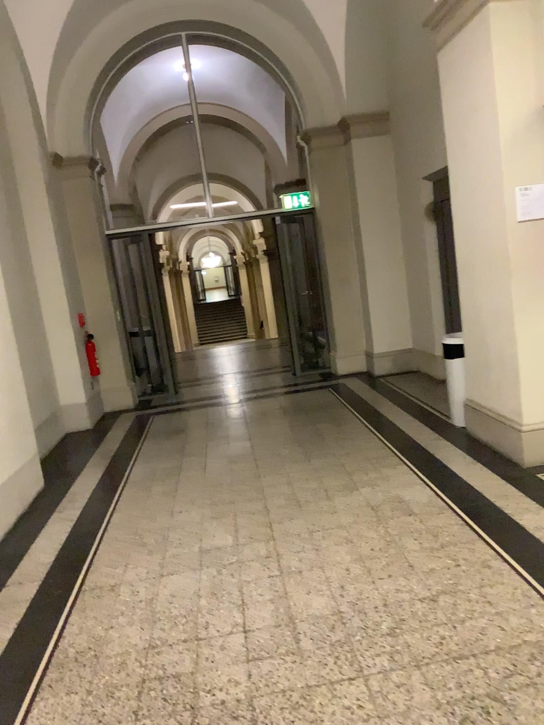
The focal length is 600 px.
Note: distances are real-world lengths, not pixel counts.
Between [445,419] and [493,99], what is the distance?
2455mm

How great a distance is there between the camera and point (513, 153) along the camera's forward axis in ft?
11.8

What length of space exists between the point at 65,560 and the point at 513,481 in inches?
103

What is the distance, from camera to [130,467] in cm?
483

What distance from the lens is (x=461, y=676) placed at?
2.05m

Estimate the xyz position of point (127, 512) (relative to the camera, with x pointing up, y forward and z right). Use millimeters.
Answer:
(-1025, 3910, -929)

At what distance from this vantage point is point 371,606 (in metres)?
2.53

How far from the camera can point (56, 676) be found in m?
2.35

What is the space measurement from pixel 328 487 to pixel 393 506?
0.56 m

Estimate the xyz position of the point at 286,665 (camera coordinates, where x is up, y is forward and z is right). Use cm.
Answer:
(-115, 224, 6)

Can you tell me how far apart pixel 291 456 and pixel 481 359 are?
1570 millimetres

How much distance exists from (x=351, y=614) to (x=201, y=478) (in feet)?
6.84

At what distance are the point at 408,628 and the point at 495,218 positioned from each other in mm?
2545

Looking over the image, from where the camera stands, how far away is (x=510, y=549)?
9.21 ft

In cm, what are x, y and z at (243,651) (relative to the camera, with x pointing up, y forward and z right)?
(-116, 235, -11)

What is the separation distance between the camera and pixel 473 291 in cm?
423

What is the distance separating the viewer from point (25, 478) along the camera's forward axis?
14.4ft

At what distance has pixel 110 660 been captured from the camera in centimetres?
241
